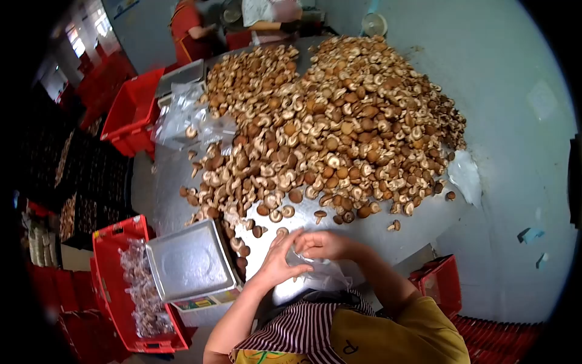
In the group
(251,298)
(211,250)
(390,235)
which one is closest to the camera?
(251,298)

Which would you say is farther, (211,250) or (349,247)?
(211,250)

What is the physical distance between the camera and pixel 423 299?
0.251 meters

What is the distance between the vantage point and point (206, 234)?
1.818 feet

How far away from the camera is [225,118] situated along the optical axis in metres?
0.790

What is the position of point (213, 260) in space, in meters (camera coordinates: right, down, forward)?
(-0.275, 0.255, 0.526)

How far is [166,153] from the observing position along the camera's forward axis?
0.754 meters

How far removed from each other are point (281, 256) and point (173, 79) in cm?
119.0

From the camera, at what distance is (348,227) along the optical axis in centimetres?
69.3

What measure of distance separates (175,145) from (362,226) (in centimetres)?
94.2

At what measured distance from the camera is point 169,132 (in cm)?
79.1

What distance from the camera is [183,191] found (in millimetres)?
677

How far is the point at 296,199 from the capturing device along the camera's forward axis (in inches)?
26.85

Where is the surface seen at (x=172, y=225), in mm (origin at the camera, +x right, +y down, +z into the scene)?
(-541, 186, 650)

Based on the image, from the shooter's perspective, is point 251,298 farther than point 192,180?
No

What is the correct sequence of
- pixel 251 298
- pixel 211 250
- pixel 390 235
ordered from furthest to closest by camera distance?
pixel 390 235
pixel 211 250
pixel 251 298

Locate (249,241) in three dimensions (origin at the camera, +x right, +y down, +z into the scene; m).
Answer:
(-0.183, 0.221, 0.651)

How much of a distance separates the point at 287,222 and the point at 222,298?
376mm

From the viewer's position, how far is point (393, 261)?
2.042 feet

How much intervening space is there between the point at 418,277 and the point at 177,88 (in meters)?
2.132

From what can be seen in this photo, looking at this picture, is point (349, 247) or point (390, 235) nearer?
point (349, 247)

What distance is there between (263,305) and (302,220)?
14.13 inches

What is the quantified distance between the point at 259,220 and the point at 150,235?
0.523 m
